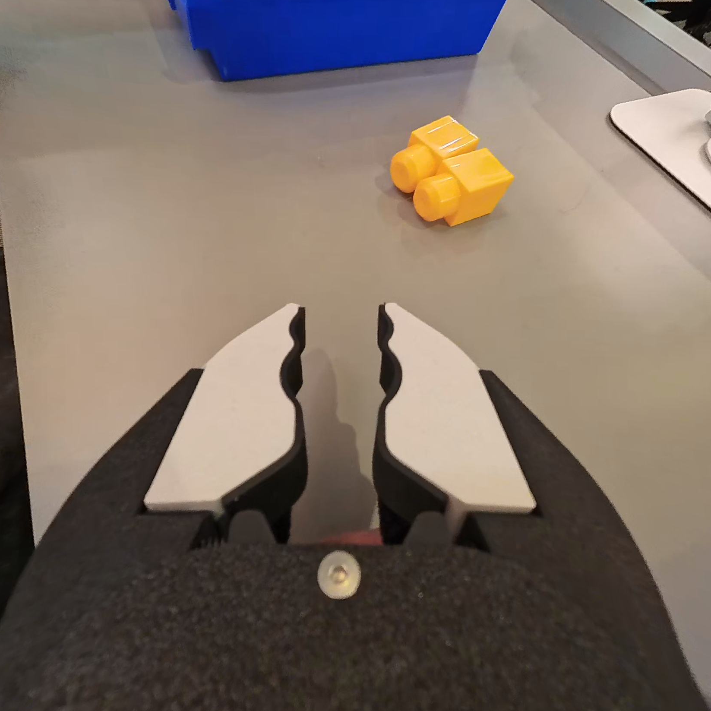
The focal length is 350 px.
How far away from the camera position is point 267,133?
251mm

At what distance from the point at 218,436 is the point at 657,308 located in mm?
289

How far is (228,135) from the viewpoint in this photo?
0.24 metres

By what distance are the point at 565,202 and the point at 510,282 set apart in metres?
0.10

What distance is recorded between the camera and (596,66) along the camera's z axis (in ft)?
1.21

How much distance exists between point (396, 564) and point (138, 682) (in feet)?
0.11

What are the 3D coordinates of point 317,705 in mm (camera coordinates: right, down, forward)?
(-4, 38, 41)

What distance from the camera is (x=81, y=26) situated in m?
0.27

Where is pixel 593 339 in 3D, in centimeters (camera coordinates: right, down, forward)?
(14.7, -1.1, 22.1)

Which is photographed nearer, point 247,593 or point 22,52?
point 247,593

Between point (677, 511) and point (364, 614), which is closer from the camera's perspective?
point (364, 614)

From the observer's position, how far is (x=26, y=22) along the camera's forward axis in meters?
0.26

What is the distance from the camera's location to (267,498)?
0.230 ft

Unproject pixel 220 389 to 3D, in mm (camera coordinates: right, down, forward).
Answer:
(-34, 8, 86)

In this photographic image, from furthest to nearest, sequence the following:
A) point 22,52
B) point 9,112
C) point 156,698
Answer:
1. point 22,52
2. point 9,112
3. point 156,698

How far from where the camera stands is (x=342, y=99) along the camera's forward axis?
11.05 inches

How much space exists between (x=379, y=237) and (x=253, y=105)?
159 millimetres

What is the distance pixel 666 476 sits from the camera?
0.19 metres

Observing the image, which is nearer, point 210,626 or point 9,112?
point 210,626

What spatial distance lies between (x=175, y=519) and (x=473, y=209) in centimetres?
24.4

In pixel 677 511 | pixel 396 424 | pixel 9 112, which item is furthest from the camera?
pixel 9 112

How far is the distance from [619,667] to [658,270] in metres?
0.30

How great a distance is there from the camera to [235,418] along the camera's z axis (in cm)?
7.8
